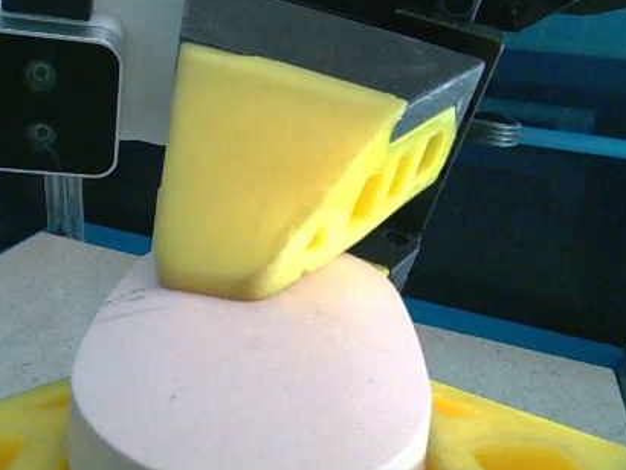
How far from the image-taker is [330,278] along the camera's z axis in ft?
0.280

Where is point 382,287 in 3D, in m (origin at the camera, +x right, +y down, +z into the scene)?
(0.009, 0.007, 0.086)

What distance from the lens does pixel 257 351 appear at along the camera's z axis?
0.068 meters

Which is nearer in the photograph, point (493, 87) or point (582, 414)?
point (582, 414)

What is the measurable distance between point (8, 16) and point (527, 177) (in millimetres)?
595

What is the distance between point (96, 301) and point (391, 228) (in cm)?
56.1

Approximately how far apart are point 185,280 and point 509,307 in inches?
26.77

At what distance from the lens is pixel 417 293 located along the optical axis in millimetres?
736

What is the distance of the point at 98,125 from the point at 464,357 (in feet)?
1.758

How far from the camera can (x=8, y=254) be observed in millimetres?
720

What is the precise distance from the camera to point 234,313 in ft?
0.241

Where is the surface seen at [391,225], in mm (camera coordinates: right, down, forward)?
(19, -3, 151)

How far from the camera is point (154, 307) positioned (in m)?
0.072

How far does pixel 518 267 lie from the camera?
688 mm

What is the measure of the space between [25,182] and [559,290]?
674 millimetres

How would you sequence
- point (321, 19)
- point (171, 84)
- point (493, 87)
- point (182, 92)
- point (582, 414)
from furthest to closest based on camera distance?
point (493, 87) → point (582, 414) → point (171, 84) → point (321, 19) → point (182, 92)

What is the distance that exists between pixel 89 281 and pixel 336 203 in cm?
65.7

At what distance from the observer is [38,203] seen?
2.630ft

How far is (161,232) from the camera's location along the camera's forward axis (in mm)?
77

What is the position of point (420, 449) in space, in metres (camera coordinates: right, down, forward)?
(0.011, 0.021, 0.063)

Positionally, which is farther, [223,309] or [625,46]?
[625,46]

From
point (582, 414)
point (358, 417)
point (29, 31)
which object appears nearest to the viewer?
point (358, 417)

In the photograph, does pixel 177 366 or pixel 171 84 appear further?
pixel 171 84
